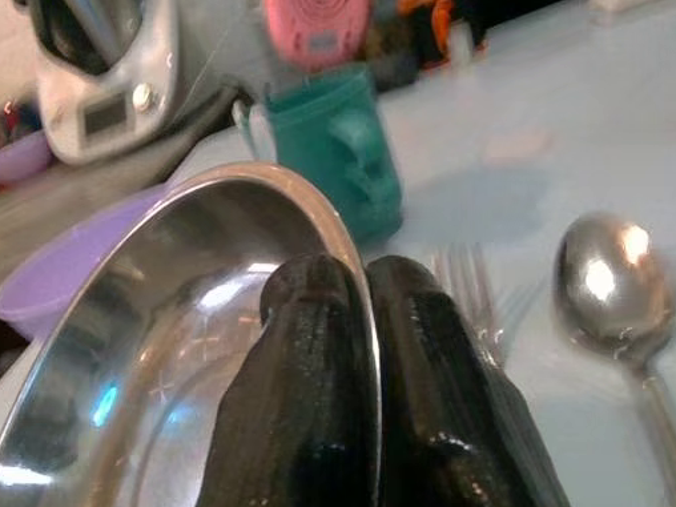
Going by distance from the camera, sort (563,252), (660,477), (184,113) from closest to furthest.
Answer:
(660,477) → (563,252) → (184,113)

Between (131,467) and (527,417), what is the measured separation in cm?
14.9

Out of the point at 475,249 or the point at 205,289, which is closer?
the point at 205,289

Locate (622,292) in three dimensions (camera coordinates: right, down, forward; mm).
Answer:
(102, 14, 196)

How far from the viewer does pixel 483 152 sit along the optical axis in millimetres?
386

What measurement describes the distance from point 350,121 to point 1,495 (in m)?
0.21

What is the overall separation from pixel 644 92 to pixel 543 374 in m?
0.27

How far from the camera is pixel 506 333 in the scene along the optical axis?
0.735 feet

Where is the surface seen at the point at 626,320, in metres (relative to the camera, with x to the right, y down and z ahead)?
(0.102, 0.023, 0.193)

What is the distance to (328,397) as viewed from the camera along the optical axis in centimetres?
6.3

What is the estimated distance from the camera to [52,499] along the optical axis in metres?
0.17

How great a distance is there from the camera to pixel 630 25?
505 mm

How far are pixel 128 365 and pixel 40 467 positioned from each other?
0.136ft

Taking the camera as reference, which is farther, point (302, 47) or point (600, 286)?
point (302, 47)

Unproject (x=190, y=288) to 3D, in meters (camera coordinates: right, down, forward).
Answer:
(-0.050, 0.012, 0.182)

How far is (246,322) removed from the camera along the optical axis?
0.555ft

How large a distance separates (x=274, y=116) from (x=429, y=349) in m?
0.23

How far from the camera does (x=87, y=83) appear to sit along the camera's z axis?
35.25 inches

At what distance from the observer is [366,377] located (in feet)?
0.23

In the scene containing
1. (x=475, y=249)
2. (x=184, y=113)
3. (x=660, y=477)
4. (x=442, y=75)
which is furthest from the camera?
(x=184, y=113)

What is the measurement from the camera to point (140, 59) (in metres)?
0.86
